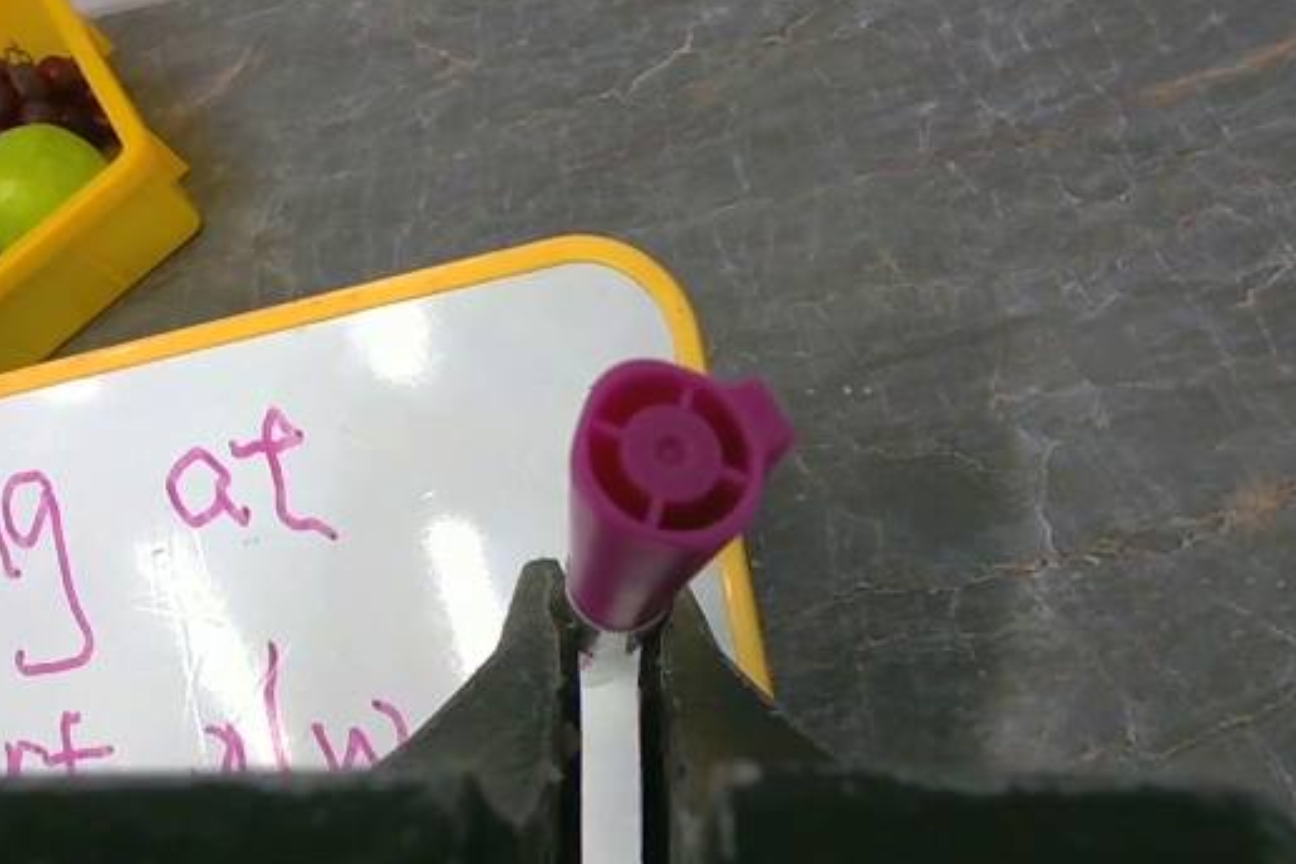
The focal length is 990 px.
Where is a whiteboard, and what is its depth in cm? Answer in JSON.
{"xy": [222, 556], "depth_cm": 23.6}
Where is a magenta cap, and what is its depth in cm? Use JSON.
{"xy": [679, 445], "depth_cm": 6.7}
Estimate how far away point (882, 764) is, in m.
0.310
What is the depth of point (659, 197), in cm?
43.1
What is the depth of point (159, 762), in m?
0.249
